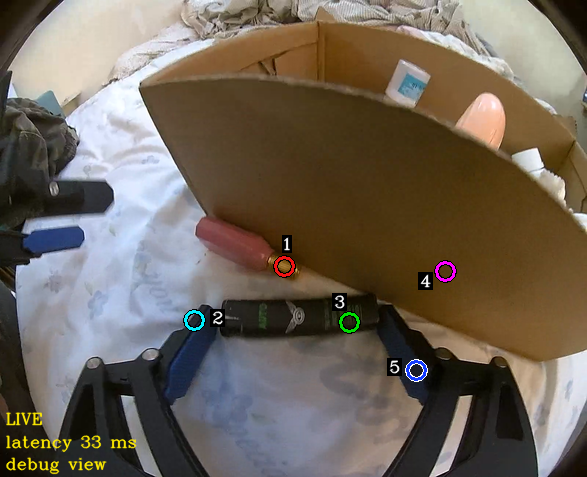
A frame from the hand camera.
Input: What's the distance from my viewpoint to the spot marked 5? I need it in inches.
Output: 2.7 inches
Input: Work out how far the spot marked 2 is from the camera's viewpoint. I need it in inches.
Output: 4.1 inches
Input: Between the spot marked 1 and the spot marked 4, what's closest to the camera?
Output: the spot marked 4
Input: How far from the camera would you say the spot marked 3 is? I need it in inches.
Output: 4.3 inches
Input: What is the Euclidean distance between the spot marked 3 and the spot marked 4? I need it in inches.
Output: 2.1 inches
